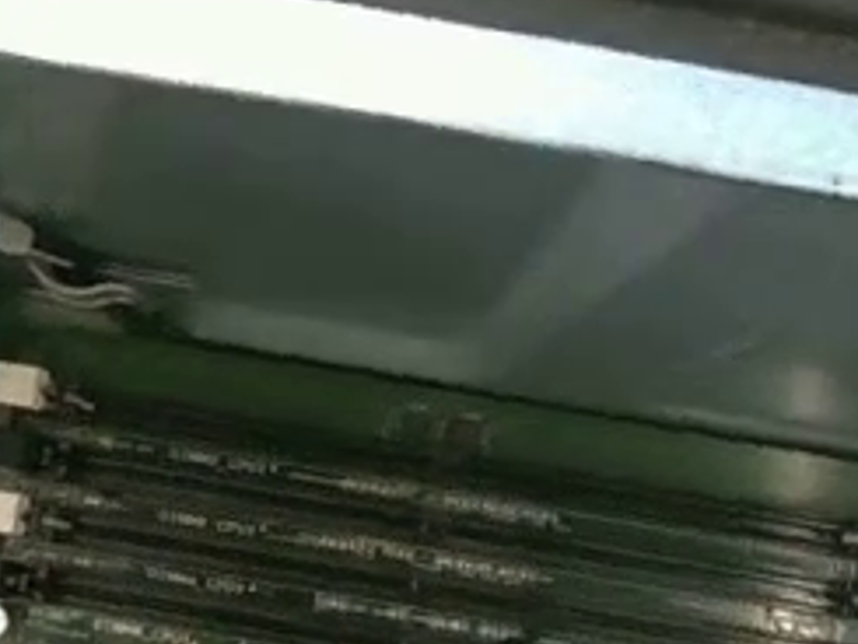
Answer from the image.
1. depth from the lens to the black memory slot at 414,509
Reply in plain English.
The depth at the black memory slot at 414,509 is 23.2 cm.
